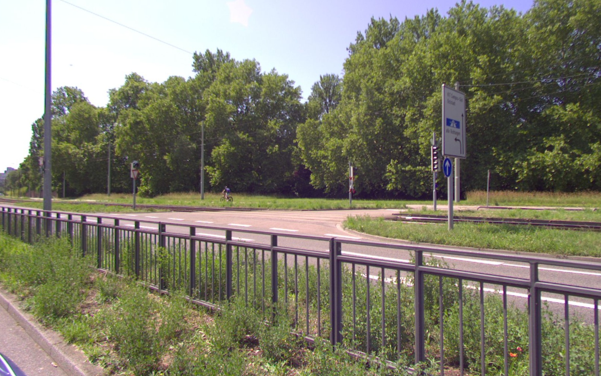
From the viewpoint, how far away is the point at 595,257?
837 centimetres

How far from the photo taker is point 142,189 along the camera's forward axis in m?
73.7

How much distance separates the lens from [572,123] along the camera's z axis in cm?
3561

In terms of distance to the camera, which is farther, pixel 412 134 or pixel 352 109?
pixel 352 109

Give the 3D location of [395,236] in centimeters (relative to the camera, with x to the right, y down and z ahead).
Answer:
(303, 149, 1226)

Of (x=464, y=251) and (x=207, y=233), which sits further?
(x=207, y=233)

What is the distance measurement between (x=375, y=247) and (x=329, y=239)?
2.11 m

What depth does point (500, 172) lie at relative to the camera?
124 ft

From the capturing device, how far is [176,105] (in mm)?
68785

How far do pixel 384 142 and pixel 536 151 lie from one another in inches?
789

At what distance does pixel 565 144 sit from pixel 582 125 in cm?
215

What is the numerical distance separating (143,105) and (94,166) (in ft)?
59.0

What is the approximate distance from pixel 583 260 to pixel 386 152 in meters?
39.2

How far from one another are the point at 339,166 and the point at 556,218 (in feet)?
105

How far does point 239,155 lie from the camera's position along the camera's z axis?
198 ft

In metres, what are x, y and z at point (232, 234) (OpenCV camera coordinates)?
(-2.47, 1.65, 14.37)

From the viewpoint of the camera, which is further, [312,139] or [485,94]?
[312,139]

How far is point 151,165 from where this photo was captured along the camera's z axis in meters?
66.7

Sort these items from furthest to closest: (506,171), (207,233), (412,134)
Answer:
(412,134) > (506,171) > (207,233)

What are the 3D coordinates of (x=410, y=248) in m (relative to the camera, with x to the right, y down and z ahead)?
(3.10, 1.65, 10.93)

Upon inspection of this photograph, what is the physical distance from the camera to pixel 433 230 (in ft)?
39.1

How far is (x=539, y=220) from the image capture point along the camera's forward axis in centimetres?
1702

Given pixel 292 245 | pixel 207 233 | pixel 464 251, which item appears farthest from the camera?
pixel 207 233
